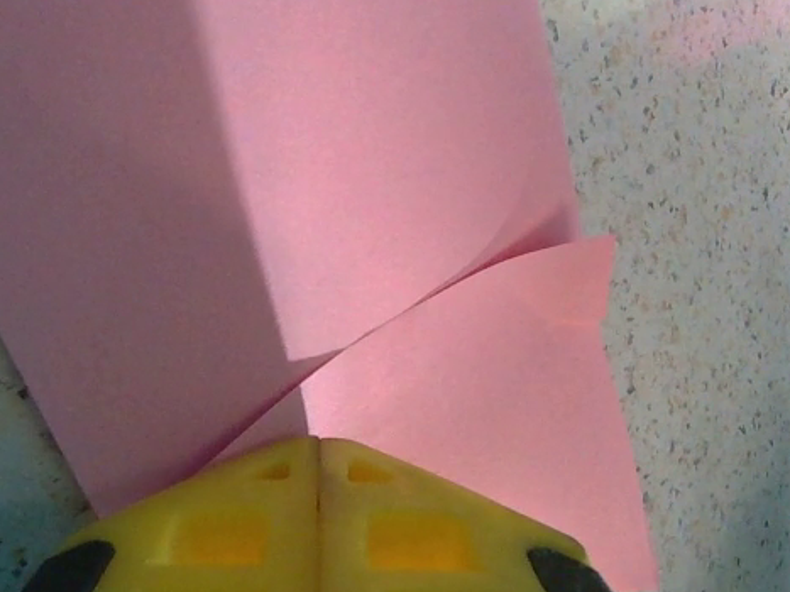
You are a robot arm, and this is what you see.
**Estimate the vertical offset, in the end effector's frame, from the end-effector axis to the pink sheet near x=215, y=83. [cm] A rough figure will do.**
A correction of 5 centimetres up.

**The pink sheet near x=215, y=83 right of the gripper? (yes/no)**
no

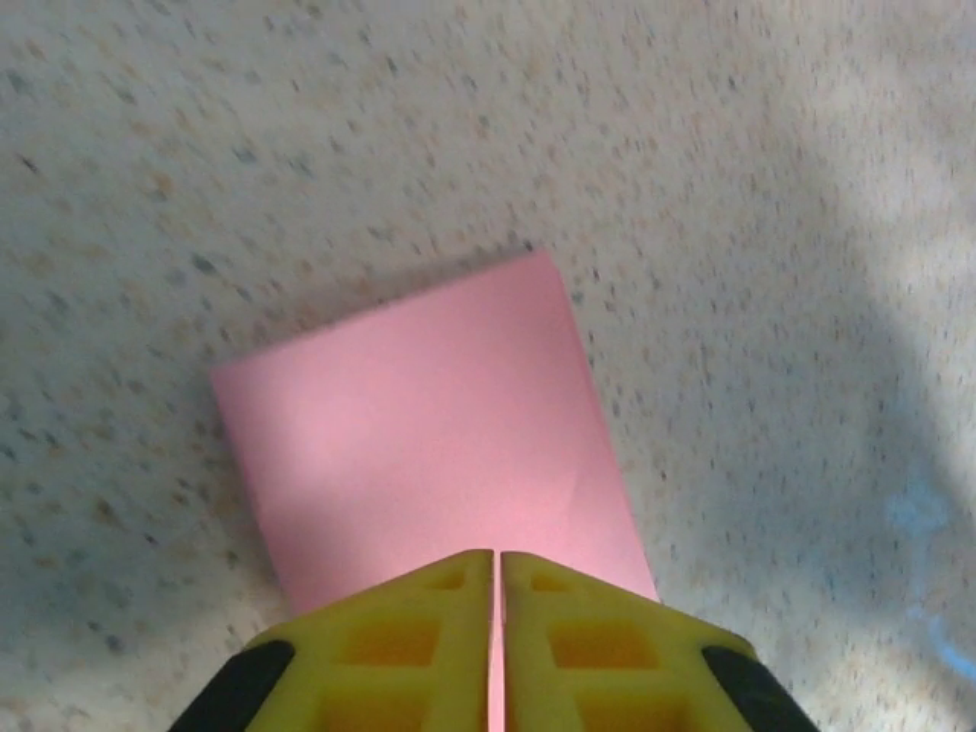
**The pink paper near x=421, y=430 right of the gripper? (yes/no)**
no

